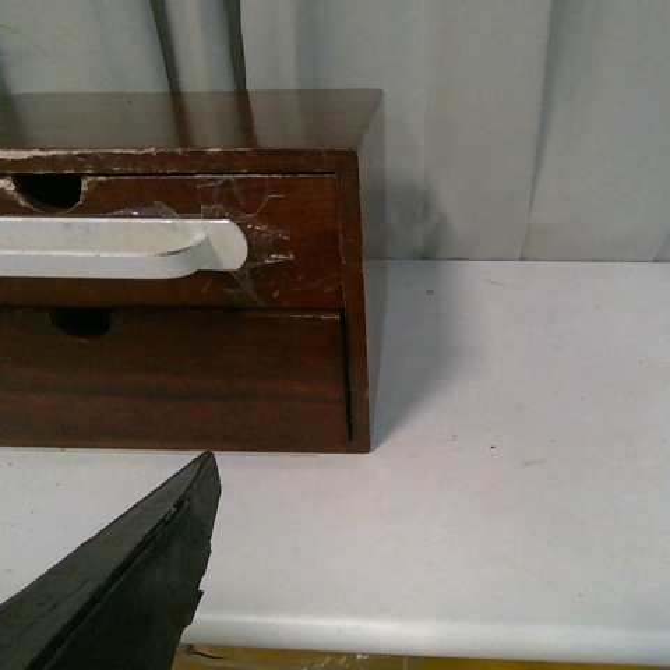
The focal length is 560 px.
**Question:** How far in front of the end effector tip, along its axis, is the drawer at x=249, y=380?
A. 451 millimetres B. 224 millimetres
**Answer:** B

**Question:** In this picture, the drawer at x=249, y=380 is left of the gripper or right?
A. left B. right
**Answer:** A

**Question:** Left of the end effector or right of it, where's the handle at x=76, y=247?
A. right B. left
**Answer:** B

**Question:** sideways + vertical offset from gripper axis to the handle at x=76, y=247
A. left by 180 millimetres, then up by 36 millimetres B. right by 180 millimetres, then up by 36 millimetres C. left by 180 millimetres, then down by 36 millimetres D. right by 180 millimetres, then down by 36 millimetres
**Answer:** C

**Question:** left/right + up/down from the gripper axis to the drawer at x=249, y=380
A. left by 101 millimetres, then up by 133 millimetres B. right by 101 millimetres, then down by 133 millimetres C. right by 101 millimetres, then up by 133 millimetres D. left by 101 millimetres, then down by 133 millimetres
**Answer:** D

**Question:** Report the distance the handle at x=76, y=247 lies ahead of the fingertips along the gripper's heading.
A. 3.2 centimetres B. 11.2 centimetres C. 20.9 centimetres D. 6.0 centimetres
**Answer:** C

